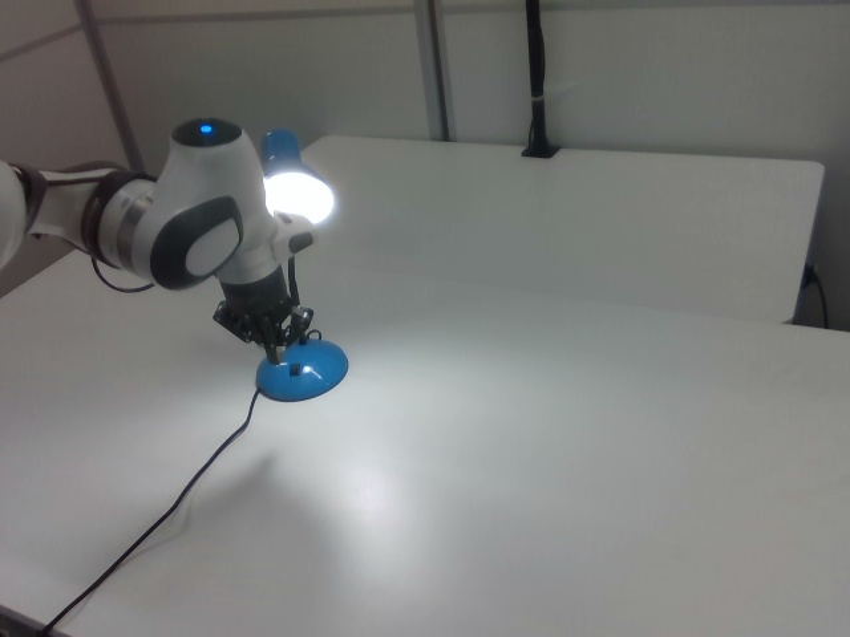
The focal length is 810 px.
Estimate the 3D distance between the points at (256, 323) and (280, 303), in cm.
5.5
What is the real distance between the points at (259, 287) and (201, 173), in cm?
17.9
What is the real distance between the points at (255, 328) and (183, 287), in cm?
20.1
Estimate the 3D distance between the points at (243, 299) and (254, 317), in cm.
6.5
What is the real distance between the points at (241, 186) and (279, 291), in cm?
17.0
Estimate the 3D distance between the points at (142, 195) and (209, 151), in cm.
8.0
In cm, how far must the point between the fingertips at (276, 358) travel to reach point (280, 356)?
1.9
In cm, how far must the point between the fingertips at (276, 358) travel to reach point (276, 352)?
2.5
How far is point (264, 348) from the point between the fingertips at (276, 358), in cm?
3.0
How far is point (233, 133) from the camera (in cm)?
82.4
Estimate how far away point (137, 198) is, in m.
0.80
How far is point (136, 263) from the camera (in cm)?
79.7
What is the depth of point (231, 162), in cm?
81.6
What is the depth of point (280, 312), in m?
0.99
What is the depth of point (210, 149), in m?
0.80
